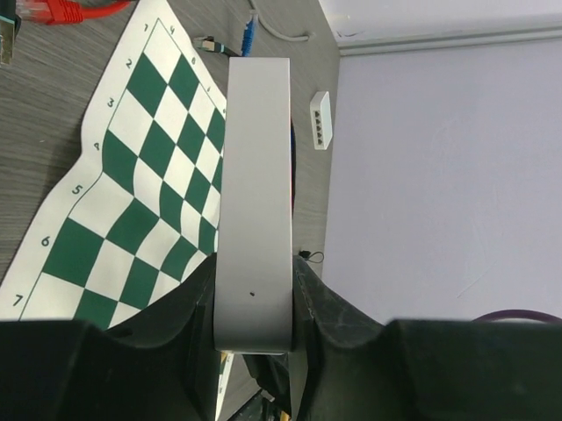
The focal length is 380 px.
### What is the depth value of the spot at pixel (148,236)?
approximately 309 mm

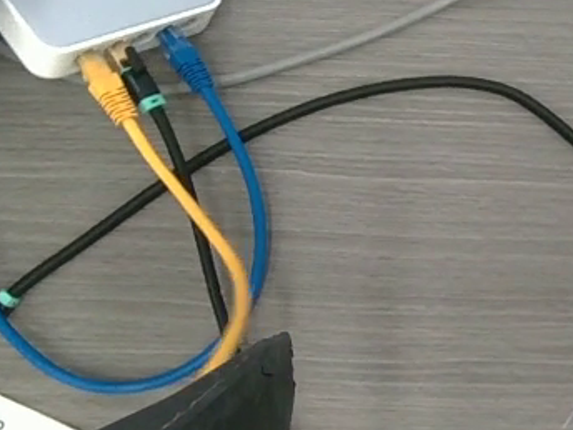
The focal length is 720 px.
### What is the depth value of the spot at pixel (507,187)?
approximately 375 mm

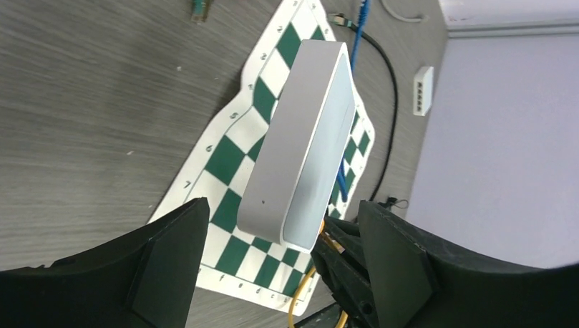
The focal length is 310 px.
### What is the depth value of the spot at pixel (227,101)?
approximately 279 mm

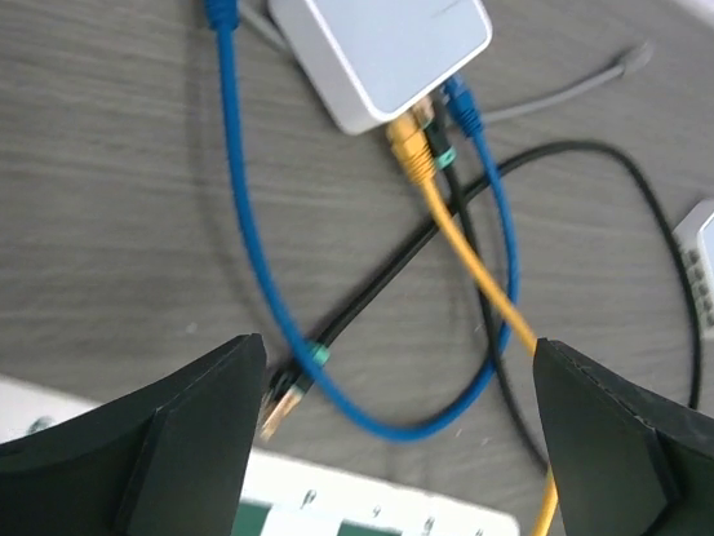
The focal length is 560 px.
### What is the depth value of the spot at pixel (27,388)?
approximately 191 mm

